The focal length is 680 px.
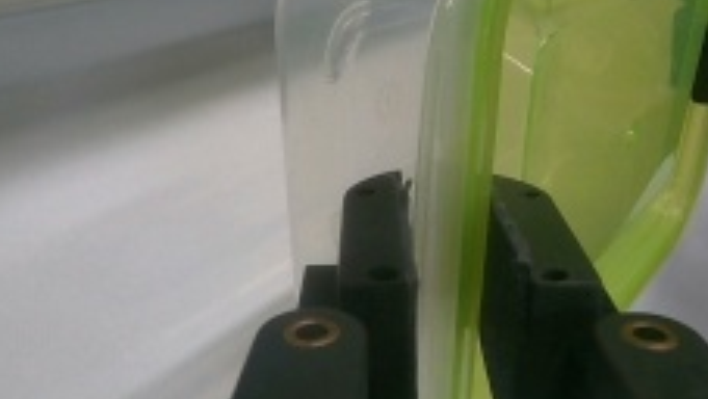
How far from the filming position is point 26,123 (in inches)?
7.86

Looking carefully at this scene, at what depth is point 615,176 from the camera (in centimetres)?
19.6

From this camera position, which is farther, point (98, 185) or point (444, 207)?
point (98, 185)

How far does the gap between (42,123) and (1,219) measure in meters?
0.035

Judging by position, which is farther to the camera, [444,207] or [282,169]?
[282,169]

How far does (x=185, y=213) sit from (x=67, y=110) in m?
0.047

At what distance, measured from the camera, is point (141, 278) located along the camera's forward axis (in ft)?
0.611

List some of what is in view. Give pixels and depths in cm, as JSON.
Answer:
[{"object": "green lid", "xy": [584, 48], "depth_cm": 17.2}]

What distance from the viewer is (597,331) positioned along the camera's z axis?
0.242 ft

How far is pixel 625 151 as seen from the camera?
195 millimetres

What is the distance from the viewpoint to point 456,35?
92 mm

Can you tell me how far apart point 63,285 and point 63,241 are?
0.043 ft

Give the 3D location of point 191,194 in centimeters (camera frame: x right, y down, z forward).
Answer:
(-4.9, -0.1, 20.9)

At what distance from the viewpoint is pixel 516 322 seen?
0.084 m

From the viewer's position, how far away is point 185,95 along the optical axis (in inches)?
9.11

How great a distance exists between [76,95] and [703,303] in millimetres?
266

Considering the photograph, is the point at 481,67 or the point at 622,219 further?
the point at 622,219

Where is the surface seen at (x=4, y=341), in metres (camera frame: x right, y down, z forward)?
(-0.083, 0.034, 0.162)
